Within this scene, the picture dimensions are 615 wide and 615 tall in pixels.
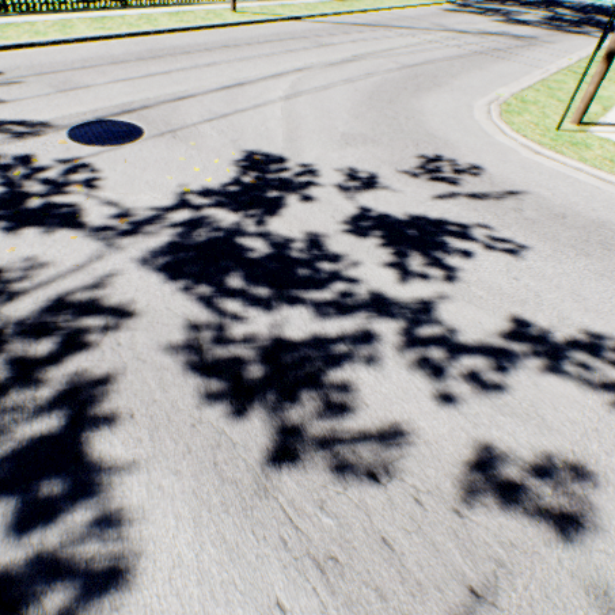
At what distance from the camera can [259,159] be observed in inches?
250

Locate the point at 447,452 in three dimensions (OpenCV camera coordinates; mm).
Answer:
(990, 1021, 3255)

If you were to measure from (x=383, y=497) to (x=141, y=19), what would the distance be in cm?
1474

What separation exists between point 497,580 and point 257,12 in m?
17.7

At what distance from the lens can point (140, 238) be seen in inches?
181

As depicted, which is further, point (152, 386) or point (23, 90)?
point (23, 90)

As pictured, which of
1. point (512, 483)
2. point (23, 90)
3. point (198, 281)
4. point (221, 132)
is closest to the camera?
point (512, 483)

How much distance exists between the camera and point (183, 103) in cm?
773

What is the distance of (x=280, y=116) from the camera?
7.76 meters

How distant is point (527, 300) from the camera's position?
464cm

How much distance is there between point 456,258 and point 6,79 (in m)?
8.81

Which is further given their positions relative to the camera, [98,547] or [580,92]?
[580,92]

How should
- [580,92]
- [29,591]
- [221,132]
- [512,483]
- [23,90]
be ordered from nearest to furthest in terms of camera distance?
[29,591] → [512,483] → [221,132] → [23,90] → [580,92]

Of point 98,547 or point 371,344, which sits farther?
point 371,344

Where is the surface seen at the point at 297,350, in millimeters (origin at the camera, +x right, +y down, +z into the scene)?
(-89, 354, 3734)

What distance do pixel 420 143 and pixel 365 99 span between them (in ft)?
7.47

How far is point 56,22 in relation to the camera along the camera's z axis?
36.1 feet

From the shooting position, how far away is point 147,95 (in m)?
7.85

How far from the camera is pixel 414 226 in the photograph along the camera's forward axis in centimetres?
545

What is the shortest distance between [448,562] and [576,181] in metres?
6.56

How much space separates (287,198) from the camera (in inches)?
220

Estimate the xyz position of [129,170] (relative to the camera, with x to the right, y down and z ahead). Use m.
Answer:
(-2.43, -1.88, 5.66)

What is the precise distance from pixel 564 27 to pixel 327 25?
13198mm
